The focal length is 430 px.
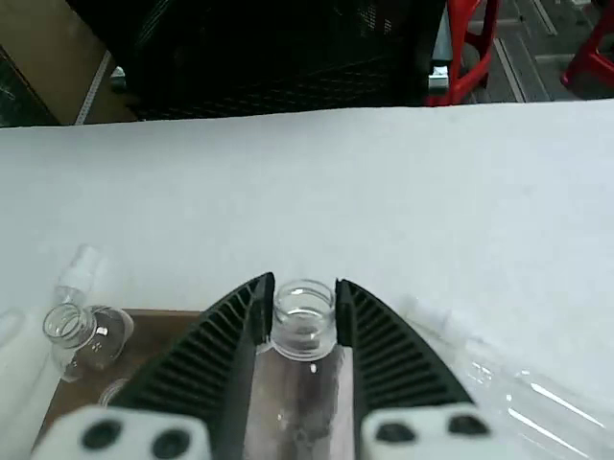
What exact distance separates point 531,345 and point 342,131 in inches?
9.83

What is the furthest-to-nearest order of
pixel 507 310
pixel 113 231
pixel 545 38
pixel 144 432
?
1. pixel 545 38
2. pixel 113 231
3. pixel 507 310
4. pixel 144 432

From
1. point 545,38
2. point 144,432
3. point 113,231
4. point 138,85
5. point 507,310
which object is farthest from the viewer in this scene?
point 545,38

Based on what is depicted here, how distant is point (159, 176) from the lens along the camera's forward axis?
1.345 ft

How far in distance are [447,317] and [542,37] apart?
5.807ft

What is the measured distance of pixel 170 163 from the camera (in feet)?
1.374

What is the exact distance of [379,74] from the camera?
1.937 feet

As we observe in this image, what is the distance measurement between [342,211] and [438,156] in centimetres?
10.7

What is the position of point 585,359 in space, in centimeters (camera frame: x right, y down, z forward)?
(17.8, 8.6, 28.6)

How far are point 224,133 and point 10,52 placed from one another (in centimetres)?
86.0

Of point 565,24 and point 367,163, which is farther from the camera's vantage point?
point 565,24

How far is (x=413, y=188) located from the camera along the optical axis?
0.380 m

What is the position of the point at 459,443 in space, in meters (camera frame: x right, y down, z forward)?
(0.024, 0.035, 0.071)

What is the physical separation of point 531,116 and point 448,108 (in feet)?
0.255

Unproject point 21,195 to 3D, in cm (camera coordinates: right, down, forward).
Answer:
(-27.8, -3.2, 40.9)

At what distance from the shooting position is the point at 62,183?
0.414 m

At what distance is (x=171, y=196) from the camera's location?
1.295ft

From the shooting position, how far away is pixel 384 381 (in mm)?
91

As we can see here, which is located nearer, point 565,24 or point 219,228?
point 219,228

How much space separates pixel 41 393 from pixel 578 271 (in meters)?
0.396

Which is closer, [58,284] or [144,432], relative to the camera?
[144,432]

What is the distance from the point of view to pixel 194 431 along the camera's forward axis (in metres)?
0.073

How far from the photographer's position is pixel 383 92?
614 millimetres
